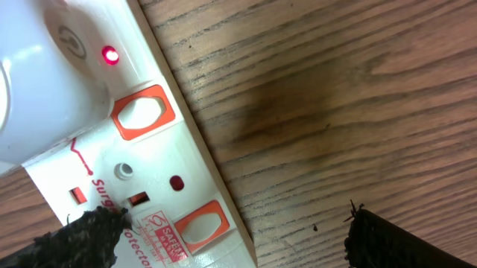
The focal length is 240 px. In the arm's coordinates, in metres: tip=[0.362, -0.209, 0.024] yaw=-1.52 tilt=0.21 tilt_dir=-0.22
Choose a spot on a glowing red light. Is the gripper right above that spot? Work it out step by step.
Glowing red light: pixel (109, 53)
Spot straight below the gripper: (233, 195)
Gap right in the picture ≈ -0.046 m
Gap up in the picture ≈ 0.063 m
Picture right, in the arm's axes = (cos(yaw), sin(yaw)) = (cos(-1.52), sin(-1.52)) = (0.051, -0.999)
Picture up, in the arm's axes = (-sin(yaw), cos(yaw)) = (0.999, 0.051)
Move = gap right × picture right + gap up × picture up = -0.046 × (0.051, -0.999) + 0.063 × (0.999, 0.051) = (0.061, 0.049) m
New position = tip + move = (0.362, -0.209) + (0.061, 0.049) = (0.423, -0.160) m
Distance to move = √(0.061² + 0.049²) = 0.078 m
Lined up (within 0.02 m)? 0.078 ≥ 0.02, so no
